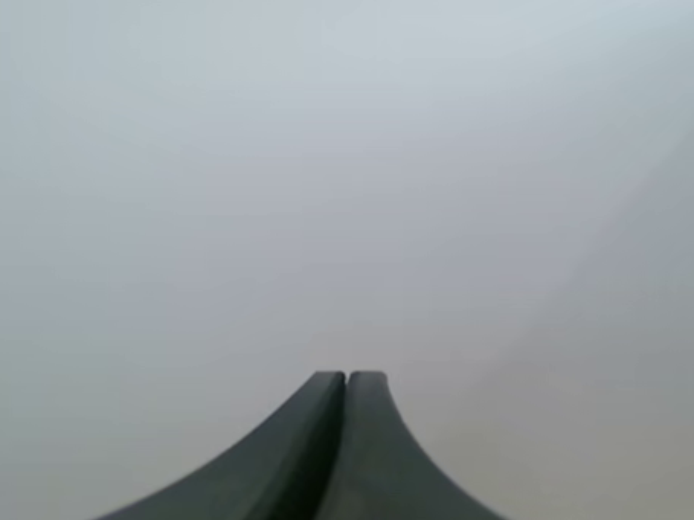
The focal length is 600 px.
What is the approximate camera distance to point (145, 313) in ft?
1.633

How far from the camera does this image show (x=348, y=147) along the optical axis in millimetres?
501

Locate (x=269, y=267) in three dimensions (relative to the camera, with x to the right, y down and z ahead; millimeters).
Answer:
(-63, 6, 504)

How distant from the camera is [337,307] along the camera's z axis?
51.5 cm

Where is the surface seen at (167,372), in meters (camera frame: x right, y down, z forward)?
(-0.145, 0.092, 0.504)

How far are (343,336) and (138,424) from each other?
181 mm

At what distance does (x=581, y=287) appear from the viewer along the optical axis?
1.775 ft

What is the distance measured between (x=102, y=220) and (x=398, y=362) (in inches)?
10.61

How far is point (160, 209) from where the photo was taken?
49.1cm

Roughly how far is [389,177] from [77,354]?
28.9cm

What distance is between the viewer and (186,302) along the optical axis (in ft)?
1.642

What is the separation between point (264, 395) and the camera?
514mm

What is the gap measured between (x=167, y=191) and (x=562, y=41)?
36.3 centimetres

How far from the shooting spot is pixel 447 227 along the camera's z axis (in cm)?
51.9

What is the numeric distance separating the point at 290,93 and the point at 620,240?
33.0cm

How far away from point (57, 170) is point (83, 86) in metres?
0.068

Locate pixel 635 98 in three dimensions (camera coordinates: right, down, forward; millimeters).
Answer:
(269, -151, 526)

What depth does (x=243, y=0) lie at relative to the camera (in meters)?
0.473
